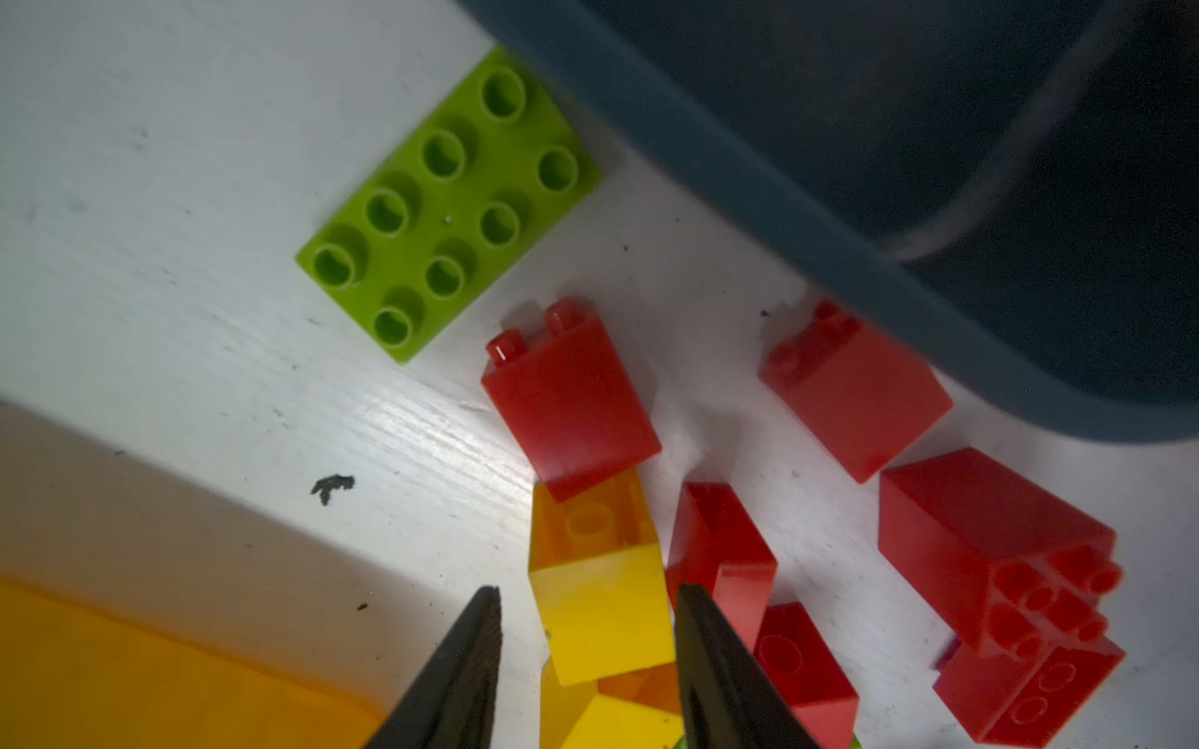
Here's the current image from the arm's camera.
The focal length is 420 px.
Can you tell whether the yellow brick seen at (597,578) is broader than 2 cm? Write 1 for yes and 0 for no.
1
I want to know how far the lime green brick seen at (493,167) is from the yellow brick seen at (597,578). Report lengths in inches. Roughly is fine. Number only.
4
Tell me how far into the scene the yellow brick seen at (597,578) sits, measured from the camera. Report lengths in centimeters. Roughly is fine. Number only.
10
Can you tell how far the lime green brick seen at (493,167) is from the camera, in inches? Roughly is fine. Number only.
4
